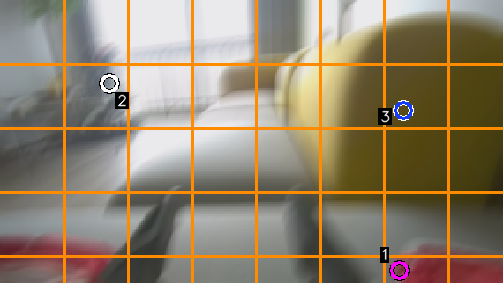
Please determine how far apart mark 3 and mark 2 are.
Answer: Around 302.7 centimeters.
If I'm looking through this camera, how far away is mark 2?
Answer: Around 289.6 centimeters.
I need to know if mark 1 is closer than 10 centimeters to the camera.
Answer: Nope.
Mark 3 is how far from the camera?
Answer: Around 54.5 centimeters.
